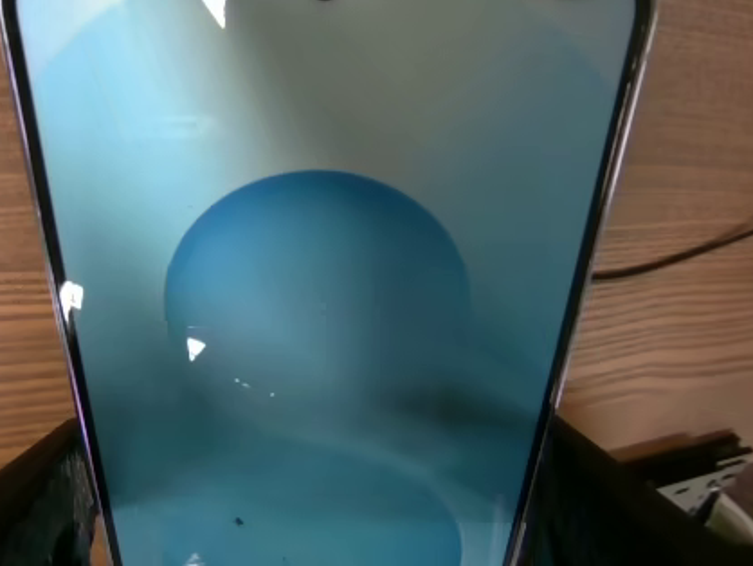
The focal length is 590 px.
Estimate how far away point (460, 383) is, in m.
0.083
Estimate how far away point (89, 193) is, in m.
0.071
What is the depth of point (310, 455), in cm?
8.8
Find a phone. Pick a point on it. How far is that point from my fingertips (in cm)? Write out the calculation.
Where the fingertips would meet: pixel (307, 449), depth ≈ 9.5 cm
Phone: pixel (325, 100), depth ≈ 6.8 cm
Ahead = object depth - fingertip depth = 6.8 - 9.5 = -2.7 cm
Right of the fingertips ≈ 0.2 cm
Down from the fingertips ≈ -5.0 cm
Distance = √(ahead² + right² + down²) = √((-2.7)² + 0.2² + (-5.0)²) = 5.7 cm
